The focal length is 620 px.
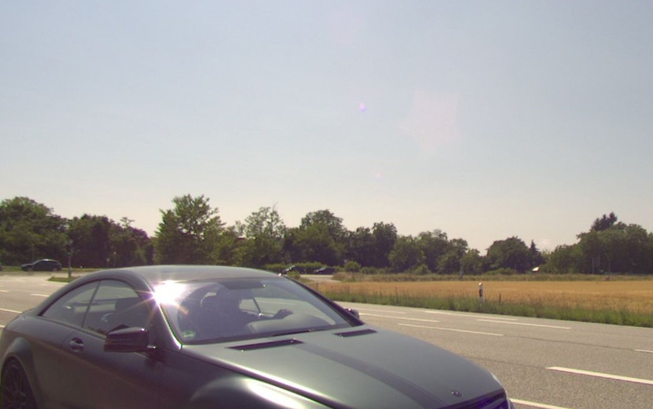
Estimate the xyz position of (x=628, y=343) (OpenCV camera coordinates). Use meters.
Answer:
(6.16, 2.75, 11.97)

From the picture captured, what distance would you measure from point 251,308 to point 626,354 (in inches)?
283

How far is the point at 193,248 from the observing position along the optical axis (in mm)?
51581

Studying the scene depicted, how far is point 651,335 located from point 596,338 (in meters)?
2.33

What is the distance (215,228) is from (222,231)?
1773mm

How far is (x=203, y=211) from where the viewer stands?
5377cm

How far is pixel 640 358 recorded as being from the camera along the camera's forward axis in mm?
9194

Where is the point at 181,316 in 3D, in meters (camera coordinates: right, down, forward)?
(-1.41, 1.08, 6.23)

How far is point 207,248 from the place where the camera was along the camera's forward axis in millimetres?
55446

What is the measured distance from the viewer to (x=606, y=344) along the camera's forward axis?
450 inches

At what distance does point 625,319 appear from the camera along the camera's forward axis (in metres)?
17.5

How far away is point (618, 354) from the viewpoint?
32.8ft

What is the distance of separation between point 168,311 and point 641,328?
50.0ft

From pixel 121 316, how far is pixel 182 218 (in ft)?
160

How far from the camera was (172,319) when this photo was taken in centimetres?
616

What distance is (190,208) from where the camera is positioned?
176 ft

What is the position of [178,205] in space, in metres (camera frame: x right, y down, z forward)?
(-12.44, 0.14, 54.82)

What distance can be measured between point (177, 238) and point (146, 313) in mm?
47041
